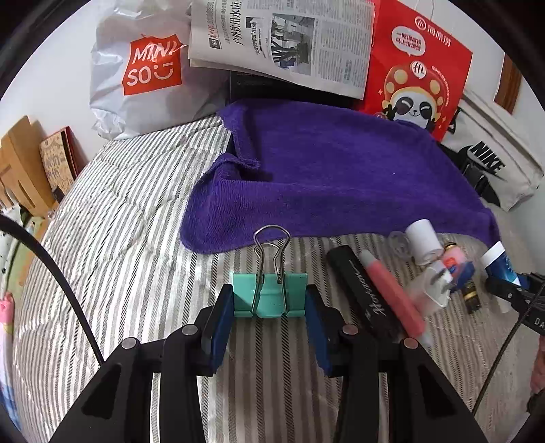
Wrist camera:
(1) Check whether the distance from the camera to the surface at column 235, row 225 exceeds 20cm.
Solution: no
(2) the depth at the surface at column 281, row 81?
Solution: around 25.4cm
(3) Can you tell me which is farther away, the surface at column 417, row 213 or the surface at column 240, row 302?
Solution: the surface at column 417, row 213
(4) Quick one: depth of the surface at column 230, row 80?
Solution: around 26.4cm
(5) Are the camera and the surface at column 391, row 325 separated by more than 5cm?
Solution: yes
